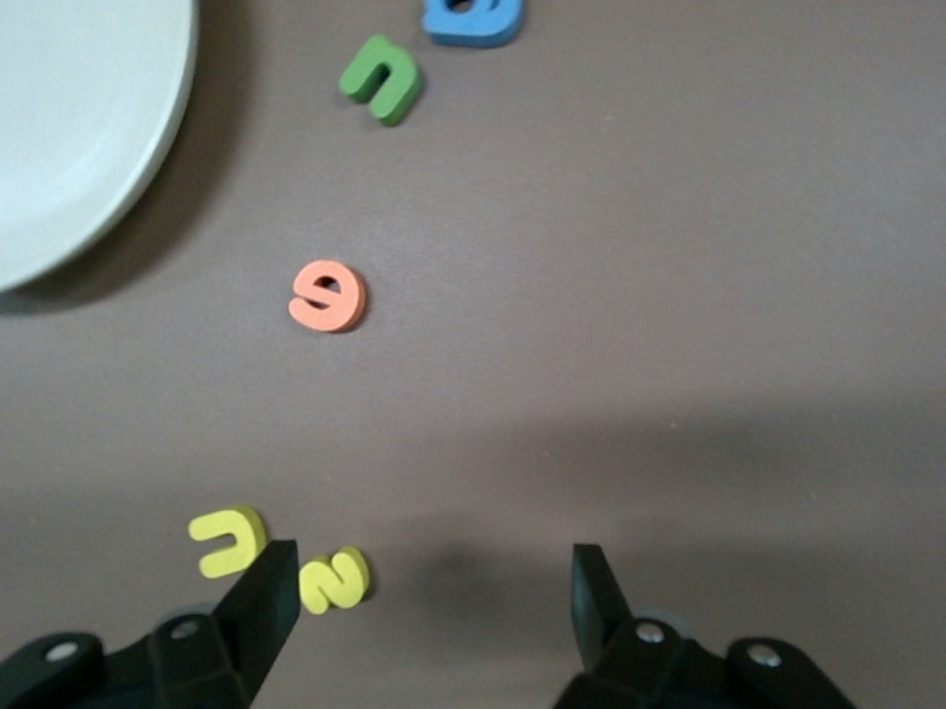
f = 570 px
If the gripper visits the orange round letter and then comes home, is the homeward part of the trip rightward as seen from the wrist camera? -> yes
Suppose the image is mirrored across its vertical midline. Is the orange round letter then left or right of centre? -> right
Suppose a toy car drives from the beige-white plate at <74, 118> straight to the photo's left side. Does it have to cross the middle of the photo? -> no
